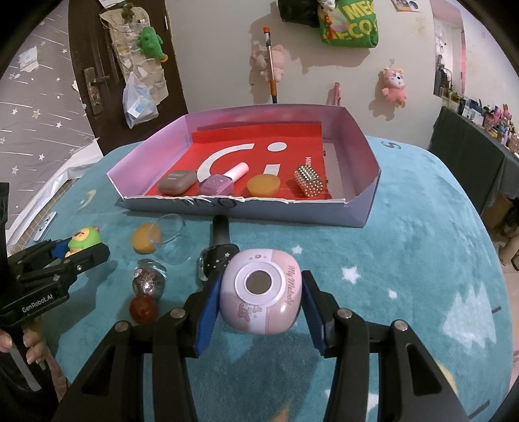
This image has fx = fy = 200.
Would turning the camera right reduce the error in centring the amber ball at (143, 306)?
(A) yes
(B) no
B

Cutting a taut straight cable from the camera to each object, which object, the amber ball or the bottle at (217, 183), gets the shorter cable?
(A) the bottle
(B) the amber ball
B

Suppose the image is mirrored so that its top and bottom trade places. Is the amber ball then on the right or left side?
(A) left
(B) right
A

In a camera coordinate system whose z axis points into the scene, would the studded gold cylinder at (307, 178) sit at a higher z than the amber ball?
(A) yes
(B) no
A

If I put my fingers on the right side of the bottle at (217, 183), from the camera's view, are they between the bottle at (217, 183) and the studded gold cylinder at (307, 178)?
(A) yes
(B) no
A

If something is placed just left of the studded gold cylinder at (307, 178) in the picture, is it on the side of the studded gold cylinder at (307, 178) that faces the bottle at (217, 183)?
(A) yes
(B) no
A

